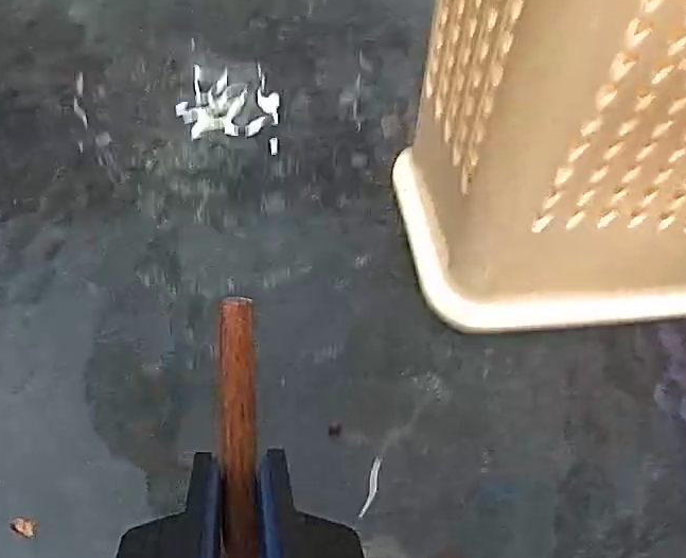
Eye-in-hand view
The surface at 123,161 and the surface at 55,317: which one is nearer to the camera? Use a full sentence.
Between the surface at 123,161 and the surface at 55,317, the one more in the foreground is the surface at 55,317.

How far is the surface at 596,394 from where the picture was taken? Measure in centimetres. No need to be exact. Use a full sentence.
In this image, the depth of the surface at 596,394 is roughly 16 cm.

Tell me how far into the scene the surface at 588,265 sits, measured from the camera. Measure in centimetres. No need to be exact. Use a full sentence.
The camera depth at the surface at 588,265 is 15 cm.

